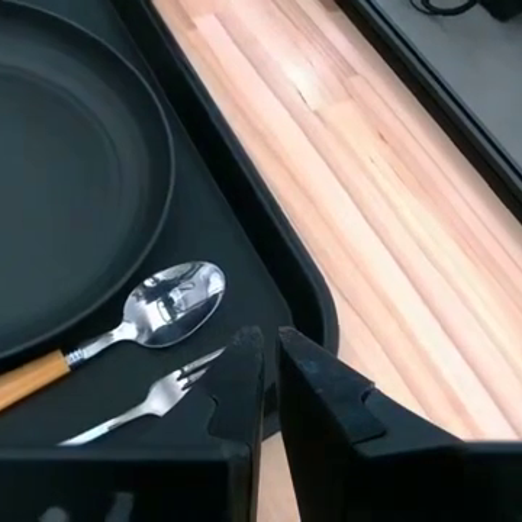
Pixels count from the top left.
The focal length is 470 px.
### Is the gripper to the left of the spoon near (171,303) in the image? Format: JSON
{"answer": false}

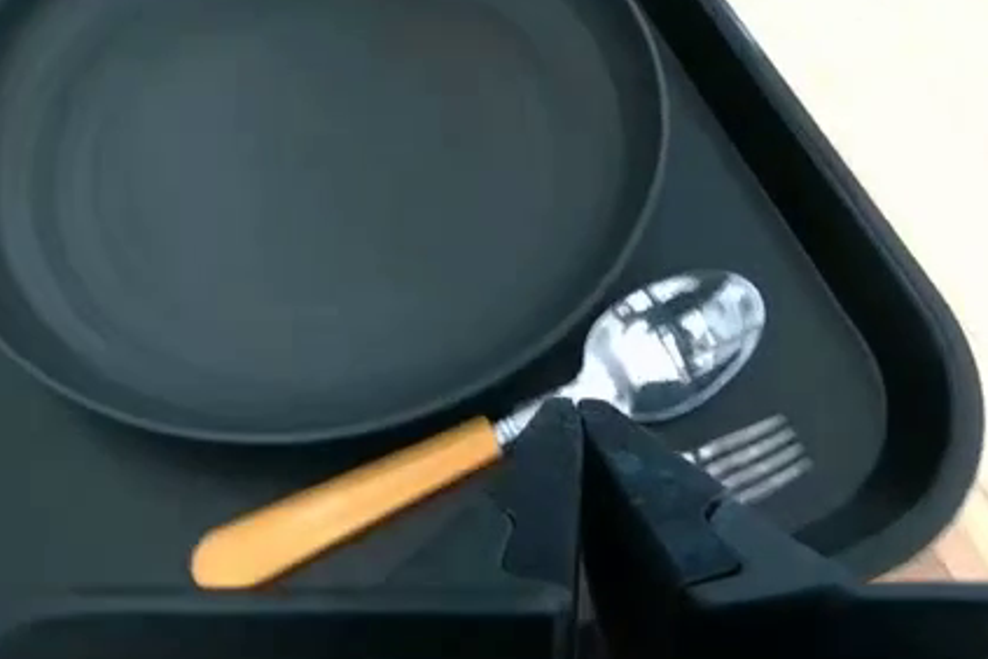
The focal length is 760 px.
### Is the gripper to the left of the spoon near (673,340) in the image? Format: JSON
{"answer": true}

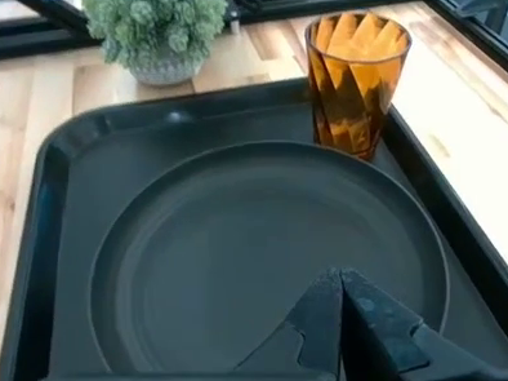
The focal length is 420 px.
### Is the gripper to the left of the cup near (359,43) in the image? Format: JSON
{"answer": true}

